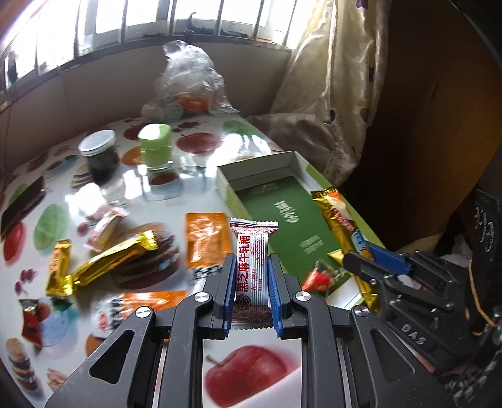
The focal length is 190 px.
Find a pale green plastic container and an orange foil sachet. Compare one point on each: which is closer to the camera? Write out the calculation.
Pale green plastic container: at (155, 144), depth ~ 25.4 cm
Orange foil sachet: at (205, 241), depth ~ 21.6 cm
Compare the depths: 21.6 < 25.4
Answer: orange foil sachet
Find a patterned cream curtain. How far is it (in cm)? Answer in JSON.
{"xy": [332, 78], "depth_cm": 45.6}
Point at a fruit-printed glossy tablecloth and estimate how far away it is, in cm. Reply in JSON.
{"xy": [104, 195], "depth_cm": 23.8}
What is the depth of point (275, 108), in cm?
63.6
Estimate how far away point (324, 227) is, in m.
0.26
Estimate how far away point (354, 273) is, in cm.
14.4
